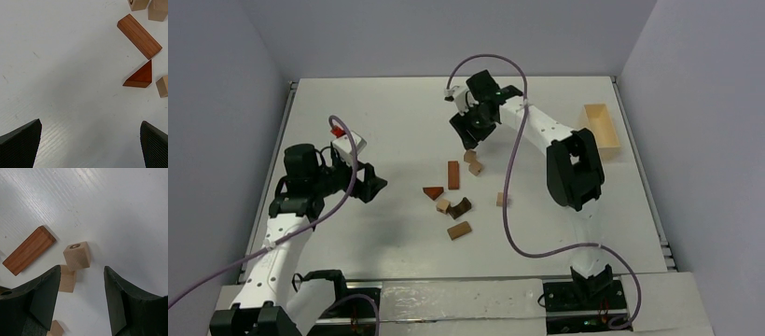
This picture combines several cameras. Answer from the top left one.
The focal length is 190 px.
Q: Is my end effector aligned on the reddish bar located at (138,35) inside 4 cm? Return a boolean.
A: False
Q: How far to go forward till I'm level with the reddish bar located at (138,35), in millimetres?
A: 222
